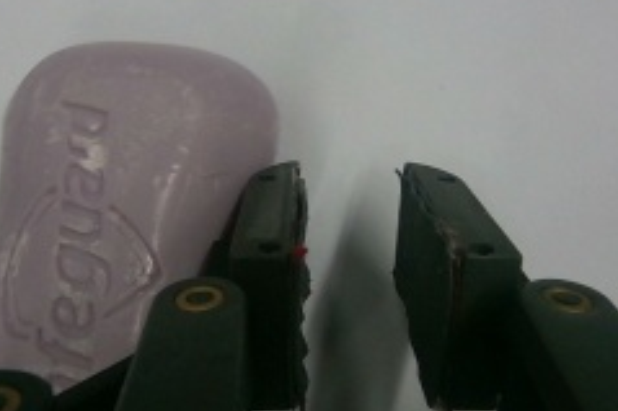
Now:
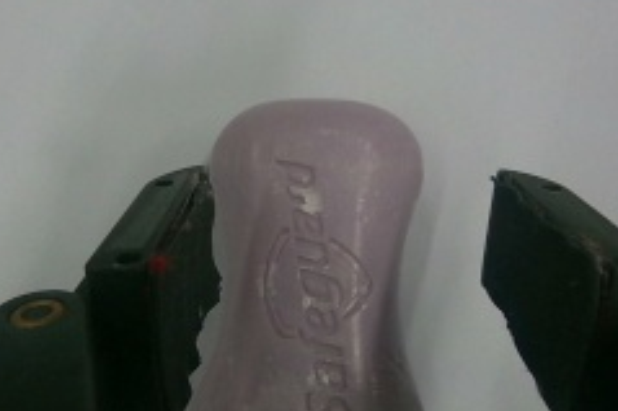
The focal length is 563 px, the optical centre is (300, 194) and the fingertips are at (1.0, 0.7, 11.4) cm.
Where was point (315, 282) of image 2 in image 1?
[76, 263]
